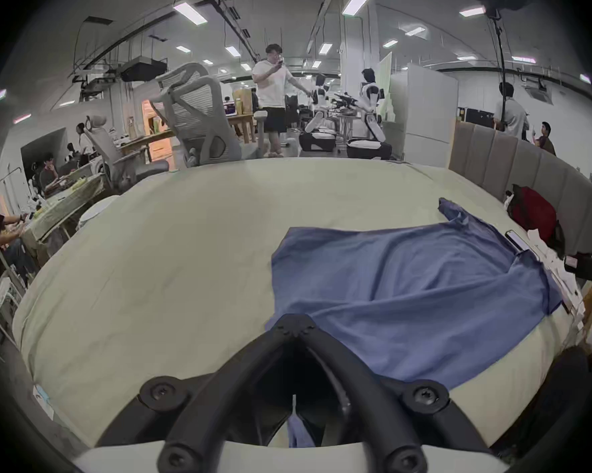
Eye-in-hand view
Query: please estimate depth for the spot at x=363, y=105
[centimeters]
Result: approximately 217.8 centimeters
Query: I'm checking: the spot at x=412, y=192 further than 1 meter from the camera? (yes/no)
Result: no
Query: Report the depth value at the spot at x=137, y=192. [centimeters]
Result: approximately 70.3 centimeters
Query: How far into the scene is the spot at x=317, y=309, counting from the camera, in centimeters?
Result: approximately 23.7 centimeters
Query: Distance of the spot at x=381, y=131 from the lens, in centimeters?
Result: approximately 248.4 centimeters
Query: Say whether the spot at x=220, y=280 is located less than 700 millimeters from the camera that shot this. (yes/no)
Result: yes
